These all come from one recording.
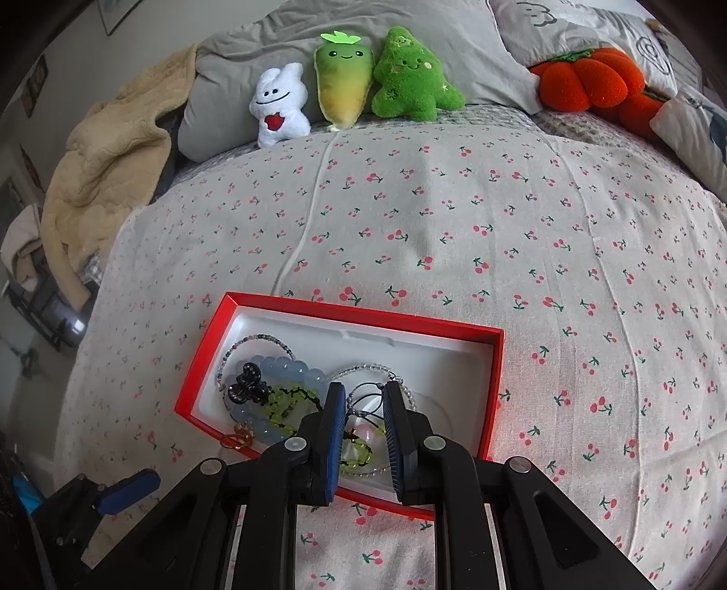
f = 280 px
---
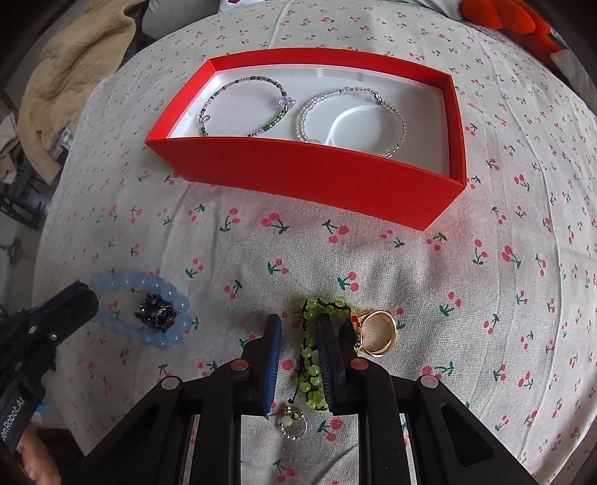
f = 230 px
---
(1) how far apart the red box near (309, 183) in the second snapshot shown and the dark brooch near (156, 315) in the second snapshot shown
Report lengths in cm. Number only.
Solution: 12.4
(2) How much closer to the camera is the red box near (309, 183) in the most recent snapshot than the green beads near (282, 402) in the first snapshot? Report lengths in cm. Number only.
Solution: 3.1
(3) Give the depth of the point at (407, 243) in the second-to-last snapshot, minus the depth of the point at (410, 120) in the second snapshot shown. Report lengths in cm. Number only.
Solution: 13.3
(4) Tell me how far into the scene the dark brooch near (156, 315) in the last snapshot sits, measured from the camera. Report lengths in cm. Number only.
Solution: 12.6
